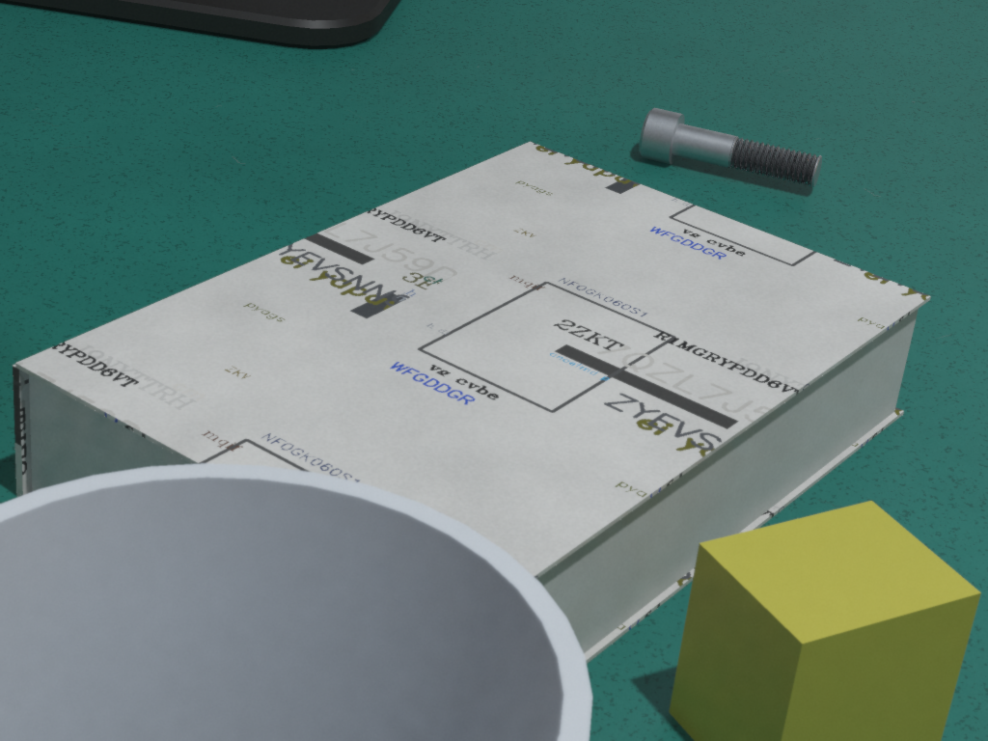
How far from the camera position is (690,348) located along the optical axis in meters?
0.413

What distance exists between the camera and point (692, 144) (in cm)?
57.4

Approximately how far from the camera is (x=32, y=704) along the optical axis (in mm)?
228

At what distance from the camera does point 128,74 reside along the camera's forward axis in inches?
23.77

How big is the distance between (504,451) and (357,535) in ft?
0.463

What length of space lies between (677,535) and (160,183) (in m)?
0.218

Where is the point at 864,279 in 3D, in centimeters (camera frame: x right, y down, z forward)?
(8.7, -2.1, 45.1)

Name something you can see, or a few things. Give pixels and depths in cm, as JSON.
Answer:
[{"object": "block", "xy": [822, 633], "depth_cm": 31.8}]

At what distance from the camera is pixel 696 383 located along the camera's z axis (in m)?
0.400

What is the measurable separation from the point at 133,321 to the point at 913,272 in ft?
0.766

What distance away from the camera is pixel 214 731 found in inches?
9.55

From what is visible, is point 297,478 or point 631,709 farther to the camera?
point 631,709

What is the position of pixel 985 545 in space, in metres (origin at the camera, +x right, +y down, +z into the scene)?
(0.107, 0.038, 0.416)

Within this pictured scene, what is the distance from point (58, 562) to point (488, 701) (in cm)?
5.3

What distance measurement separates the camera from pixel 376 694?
0.774 ft

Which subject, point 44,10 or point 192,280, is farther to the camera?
point 44,10

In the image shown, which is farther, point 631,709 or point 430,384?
point 430,384

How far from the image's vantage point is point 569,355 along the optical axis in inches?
15.95
